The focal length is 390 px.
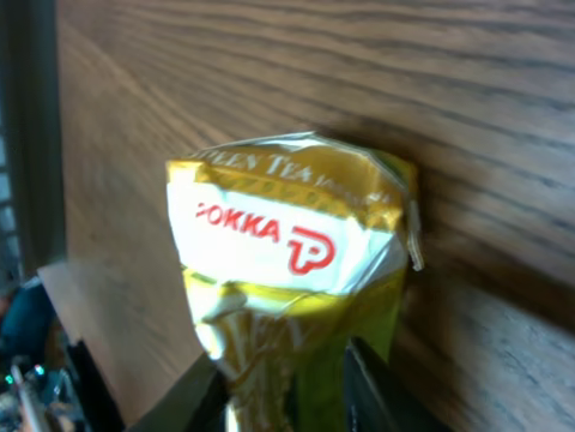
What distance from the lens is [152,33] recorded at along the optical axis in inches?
7.77

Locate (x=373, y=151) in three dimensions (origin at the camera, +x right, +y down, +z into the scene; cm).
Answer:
(2.1, -1.6, 9.5)

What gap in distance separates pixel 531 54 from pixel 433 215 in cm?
4.4

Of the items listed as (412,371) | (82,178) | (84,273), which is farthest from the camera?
(84,273)

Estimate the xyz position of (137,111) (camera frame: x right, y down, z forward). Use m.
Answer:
(-0.089, -0.062, 0.229)

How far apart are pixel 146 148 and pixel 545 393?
8.53 inches

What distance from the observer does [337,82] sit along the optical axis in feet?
0.395

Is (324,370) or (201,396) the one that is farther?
(324,370)

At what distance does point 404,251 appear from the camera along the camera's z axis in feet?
0.286

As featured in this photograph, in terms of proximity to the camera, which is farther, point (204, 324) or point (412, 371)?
point (412, 371)

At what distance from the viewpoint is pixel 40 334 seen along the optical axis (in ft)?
5.329

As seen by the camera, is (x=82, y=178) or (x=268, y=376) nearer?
(x=268, y=376)

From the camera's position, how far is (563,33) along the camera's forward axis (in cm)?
7.8

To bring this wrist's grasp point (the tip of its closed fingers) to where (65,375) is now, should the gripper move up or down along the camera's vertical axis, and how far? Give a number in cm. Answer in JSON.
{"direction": "down", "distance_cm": 15.2}

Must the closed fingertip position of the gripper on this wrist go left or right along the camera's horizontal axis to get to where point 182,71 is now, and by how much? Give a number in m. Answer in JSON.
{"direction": "left", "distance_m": 0.050}

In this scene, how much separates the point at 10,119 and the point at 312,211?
1.131ft

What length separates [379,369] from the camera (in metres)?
0.074

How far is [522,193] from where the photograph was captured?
0.292 ft

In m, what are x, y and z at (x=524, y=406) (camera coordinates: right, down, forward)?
(0.061, 0.049, 0.099)

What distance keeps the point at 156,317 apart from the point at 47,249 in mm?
227

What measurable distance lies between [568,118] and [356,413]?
0.251ft

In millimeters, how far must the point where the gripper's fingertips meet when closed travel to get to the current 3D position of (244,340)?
20

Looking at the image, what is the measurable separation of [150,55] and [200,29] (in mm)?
51

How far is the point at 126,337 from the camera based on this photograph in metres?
0.340

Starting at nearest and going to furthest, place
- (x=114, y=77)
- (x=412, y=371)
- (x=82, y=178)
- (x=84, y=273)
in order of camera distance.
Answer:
(x=412, y=371) → (x=114, y=77) → (x=82, y=178) → (x=84, y=273)

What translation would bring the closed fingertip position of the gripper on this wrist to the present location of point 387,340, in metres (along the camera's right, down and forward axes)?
(0.027, -0.001, 0.010)

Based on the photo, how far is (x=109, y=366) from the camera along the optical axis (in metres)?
0.402
